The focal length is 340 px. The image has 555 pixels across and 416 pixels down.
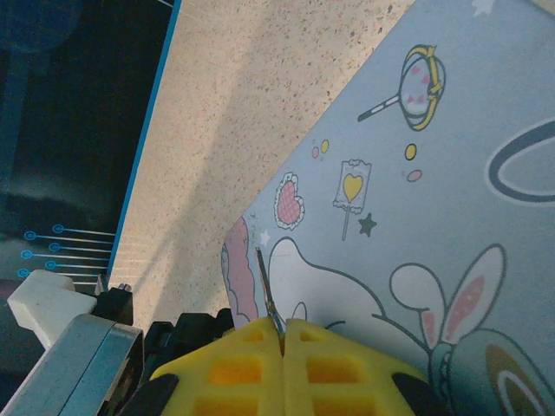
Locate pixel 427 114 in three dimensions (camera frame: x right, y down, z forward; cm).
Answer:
(4.0, -2.6, 9.2)

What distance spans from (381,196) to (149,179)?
0.461 metres

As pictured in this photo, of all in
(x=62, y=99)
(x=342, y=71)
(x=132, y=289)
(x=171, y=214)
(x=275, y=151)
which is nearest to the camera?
(x=342, y=71)

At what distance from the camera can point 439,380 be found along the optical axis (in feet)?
0.253

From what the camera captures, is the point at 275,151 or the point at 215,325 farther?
the point at 275,151

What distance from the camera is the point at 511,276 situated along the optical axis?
0.227ft

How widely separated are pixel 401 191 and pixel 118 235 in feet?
2.199

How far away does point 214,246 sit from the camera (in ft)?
1.025

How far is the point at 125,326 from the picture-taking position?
0.121m

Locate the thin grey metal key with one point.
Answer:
(267, 299)

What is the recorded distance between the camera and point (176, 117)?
45.1 centimetres

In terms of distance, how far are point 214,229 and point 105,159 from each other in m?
0.404

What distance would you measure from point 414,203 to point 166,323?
0.152 m

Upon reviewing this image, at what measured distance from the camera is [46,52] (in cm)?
51.3

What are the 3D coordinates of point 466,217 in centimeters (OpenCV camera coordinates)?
(4.4, 0.1, 7.9)

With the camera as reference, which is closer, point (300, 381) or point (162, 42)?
point (300, 381)

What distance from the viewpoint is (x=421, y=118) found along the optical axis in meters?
0.093

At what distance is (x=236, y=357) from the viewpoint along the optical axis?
7.2cm
